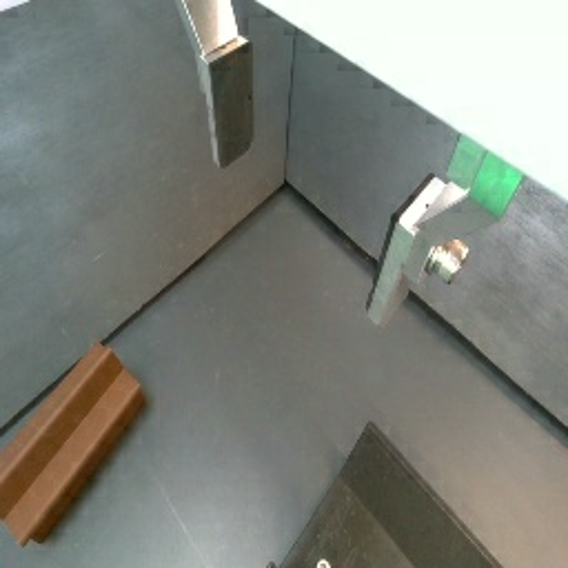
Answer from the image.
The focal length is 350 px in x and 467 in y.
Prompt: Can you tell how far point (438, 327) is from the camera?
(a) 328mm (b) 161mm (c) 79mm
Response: (a)

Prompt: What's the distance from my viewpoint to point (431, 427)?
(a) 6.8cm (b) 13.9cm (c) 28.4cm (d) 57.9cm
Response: (c)

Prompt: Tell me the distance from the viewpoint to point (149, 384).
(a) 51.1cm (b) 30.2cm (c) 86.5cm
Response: (b)

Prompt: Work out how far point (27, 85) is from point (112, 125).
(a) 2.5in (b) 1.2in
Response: (a)

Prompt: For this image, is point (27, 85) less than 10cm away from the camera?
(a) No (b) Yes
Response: (a)

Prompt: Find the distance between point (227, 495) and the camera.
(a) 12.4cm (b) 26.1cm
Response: (b)

